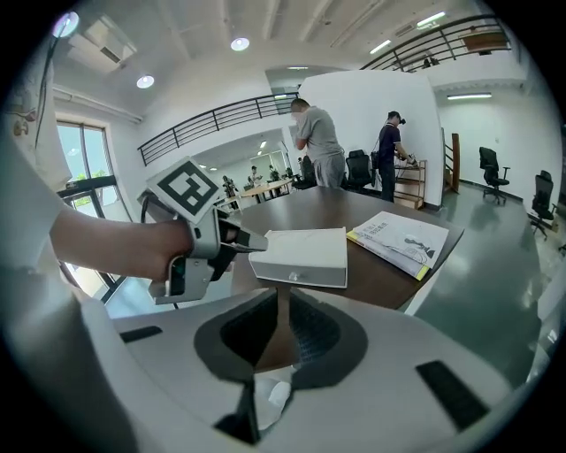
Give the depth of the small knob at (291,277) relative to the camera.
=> Roughly 12.4 inches.
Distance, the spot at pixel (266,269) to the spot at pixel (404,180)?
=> Roughly 108.8 inches.
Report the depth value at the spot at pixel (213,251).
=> Roughly 5.3 inches.
